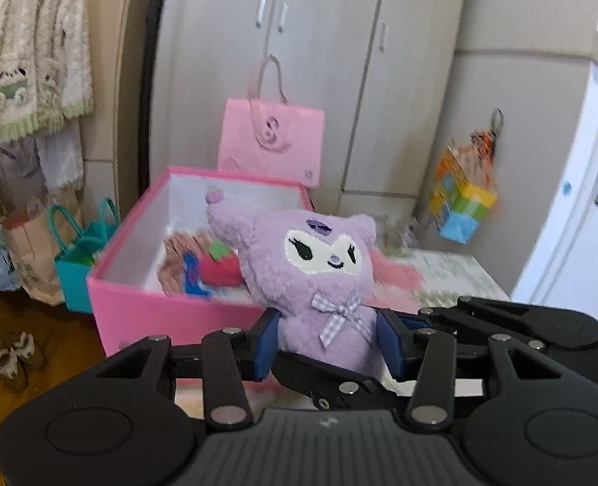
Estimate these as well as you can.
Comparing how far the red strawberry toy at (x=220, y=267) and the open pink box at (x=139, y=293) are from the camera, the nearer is the open pink box.
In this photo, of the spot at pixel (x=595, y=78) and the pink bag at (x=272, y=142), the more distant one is the pink bag at (x=272, y=142).
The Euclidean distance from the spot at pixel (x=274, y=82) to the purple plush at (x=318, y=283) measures 1034 mm.
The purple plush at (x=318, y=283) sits 144 mm from the camera.
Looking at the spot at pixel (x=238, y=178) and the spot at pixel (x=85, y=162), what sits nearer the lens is the spot at pixel (x=238, y=178).
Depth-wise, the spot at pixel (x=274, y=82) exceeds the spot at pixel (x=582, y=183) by 374 mm.
